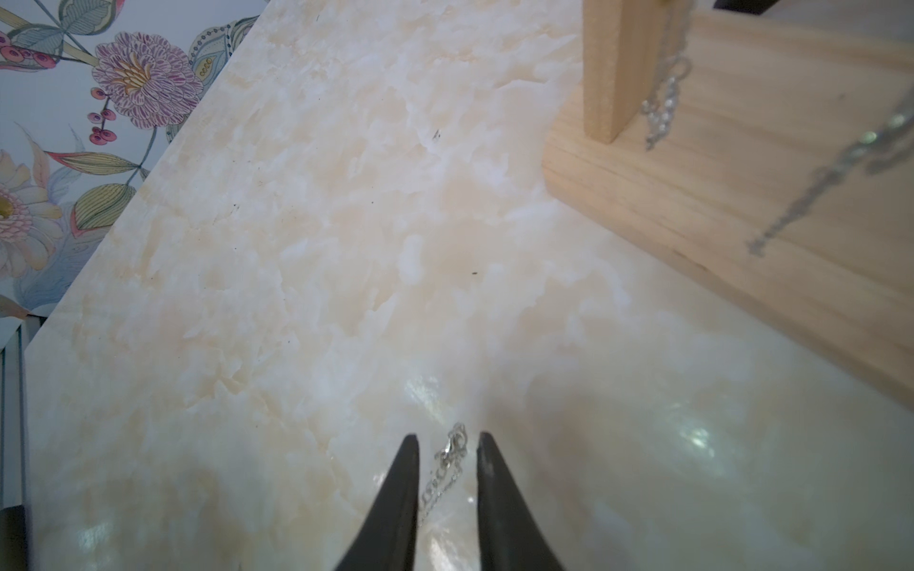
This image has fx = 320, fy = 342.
[request] In a left-to-right mirrored copy of this picture, which half holds the part of the jewelry display stand at (691, 187): right or left?
a) left
b) right
[reply] a
[request] If each half of the frame held a separate inventory, which half's inventory, left or right, would be missing the jewelry display stand at (691, 187)?
a) right
b) left
[reply] b
